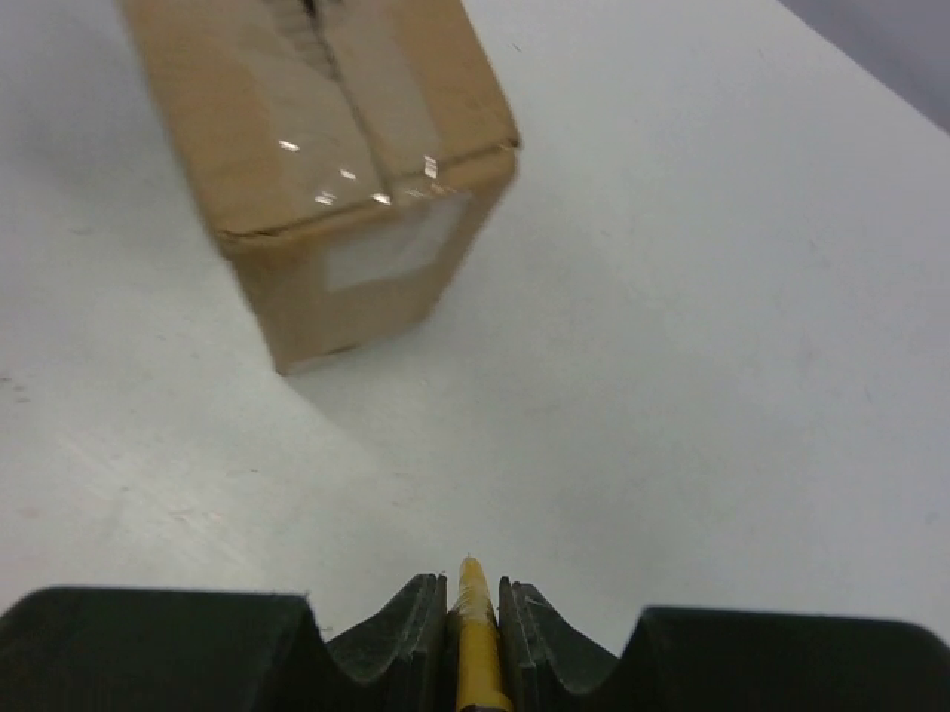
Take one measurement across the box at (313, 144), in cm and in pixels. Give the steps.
True span ≈ 9.1 cm
Edges: (194, 192), (492, 74)
Apparent span = √((492 − 194)² + (192 − 74)²) = 321 px
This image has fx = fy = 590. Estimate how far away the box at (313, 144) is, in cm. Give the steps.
Depth = focal length × true span / apparent span = 590 × 9.1 / 321 = 16.7 cm
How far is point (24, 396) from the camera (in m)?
0.334
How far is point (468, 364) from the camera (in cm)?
37.0
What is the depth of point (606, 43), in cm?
39.3
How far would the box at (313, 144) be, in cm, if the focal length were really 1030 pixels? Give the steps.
Depth = focal length × true span / apparent span = 1030 × 9.1 / 321 = 29.2 cm
